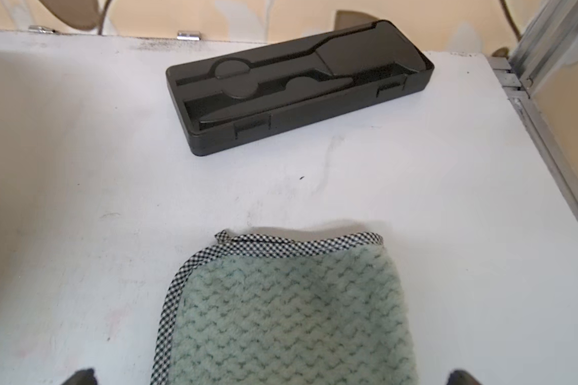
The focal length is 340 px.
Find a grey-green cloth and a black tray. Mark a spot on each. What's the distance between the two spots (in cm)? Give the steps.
Grey-green cloth: pixel (282, 365), depth ≈ 19.2 cm
Black tray: pixel (304, 82), depth ≈ 30.3 cm
Offset in the image plane ≈ 18.8 cm
Depth offset = 30.3 - 19.2 = 11.1 cm
Total distance = sqrt(offset in the image plane^2 + depth offset^2) = sqrt(18.8^2 + 11.1^2) = 21.8 cm
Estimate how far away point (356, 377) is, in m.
0.193
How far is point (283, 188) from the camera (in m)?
0.265
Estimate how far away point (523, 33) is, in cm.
40.3
